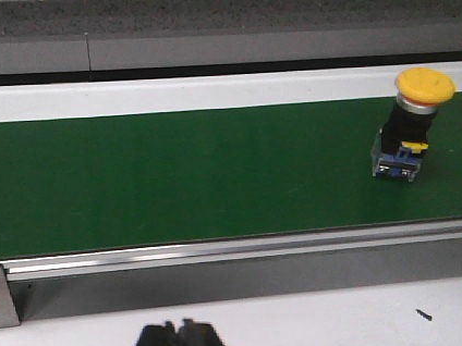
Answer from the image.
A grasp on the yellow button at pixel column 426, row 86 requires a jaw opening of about 35 millimeters.
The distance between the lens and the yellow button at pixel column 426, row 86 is 350 millimeters.
